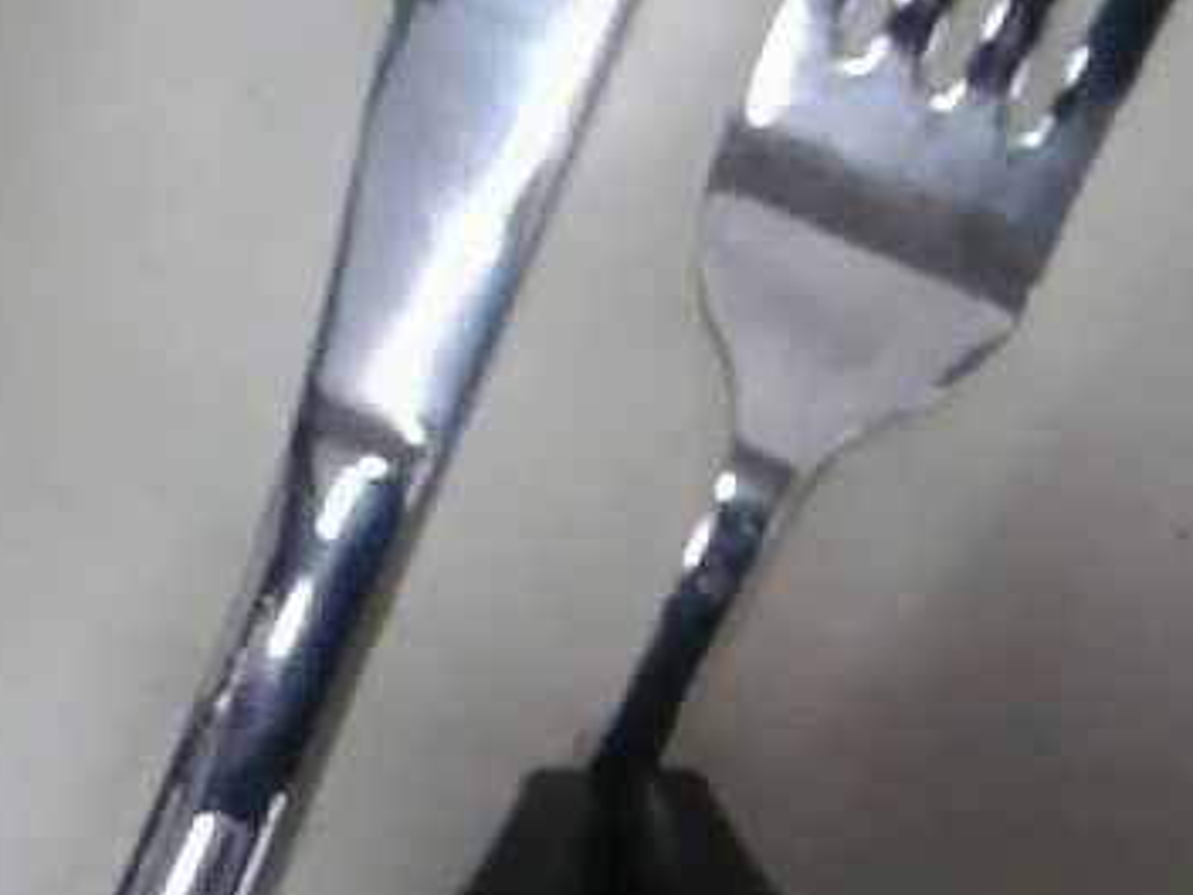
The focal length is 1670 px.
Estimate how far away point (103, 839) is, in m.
0.136
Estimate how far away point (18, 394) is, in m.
0.133
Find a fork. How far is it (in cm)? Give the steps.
Location: (886, 208)
Edge pixels: (720, 143), (1032, 292)
Apparent size = sqrt((1032 - 720)^2 + (292 - 143)^2) = 346 px
Physical size: about 2.5 cm
Depth = focal length * physical size / apparent size = 1670 * 2.5 / 346 = 12.1 cm
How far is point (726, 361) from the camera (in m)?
0.125
